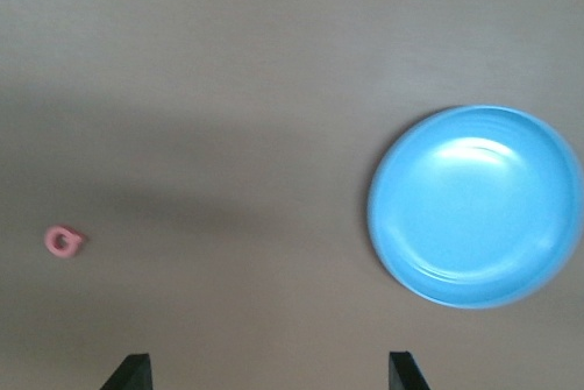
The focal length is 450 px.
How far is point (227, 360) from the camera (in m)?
0.495
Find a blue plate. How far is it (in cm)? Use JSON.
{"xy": [477, 201], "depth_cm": 44.0}
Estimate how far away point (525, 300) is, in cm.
46.6
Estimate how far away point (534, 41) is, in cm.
41.3
